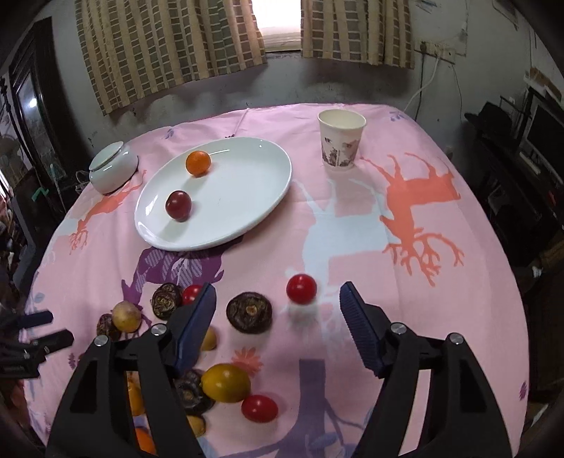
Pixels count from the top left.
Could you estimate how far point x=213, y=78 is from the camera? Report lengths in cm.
78.9 centimetres.
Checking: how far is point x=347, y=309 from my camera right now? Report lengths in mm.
108 millimetres.
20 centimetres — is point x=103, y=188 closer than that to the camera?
No.
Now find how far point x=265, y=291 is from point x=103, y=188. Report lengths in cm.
45.9 centimetres.
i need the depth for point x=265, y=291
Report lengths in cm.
22.4 centimetres.
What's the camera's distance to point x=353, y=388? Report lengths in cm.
14.9 centimetres.
